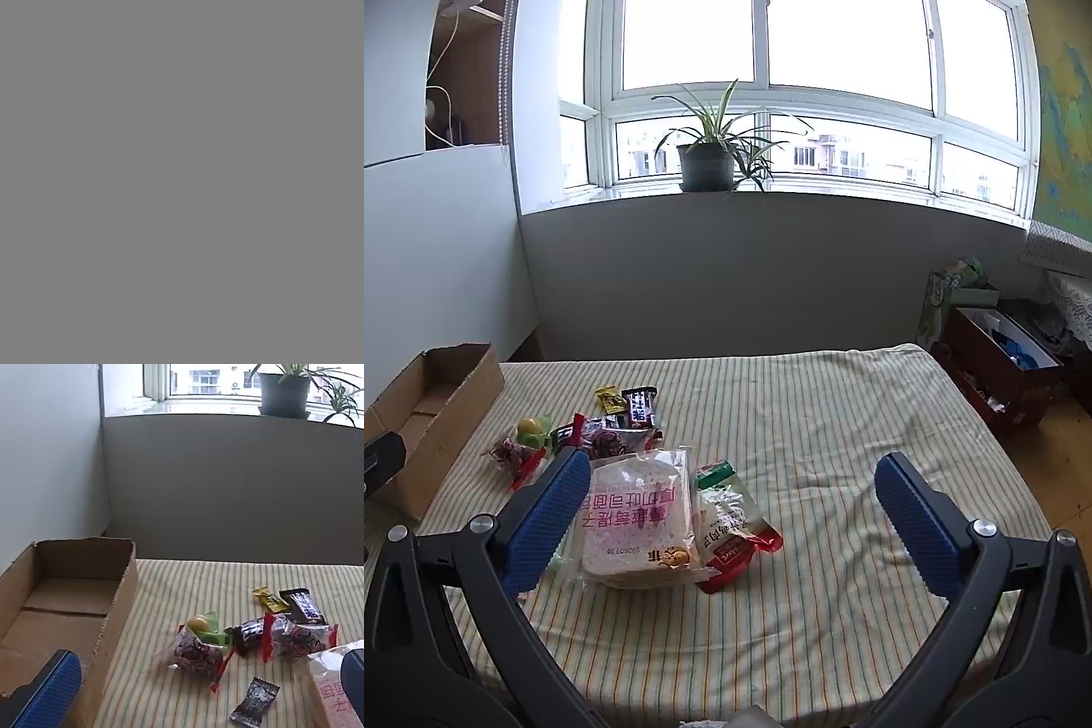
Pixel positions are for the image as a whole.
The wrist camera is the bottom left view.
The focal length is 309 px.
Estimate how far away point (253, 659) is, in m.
0.316
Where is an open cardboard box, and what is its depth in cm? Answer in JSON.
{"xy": [112, 624], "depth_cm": 29.3}
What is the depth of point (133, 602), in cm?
39.3
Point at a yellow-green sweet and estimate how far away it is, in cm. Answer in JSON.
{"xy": [203, 624], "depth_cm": 34.3}
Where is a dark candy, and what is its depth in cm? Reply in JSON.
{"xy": [254, 702], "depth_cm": 25.7}
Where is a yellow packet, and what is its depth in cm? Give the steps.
Position in the image: (266, 598)
Edges: (253, 589), (282, 612)
Span in the image = sqrt((282 - 253)^2 + (612 - 589)^2) = 37 px
Real span: about 4.9 cm
Distance from the camera = focal length * real span / span in the image = 309 * 4.9 / 37 = 40.9 cm
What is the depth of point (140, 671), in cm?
29.9
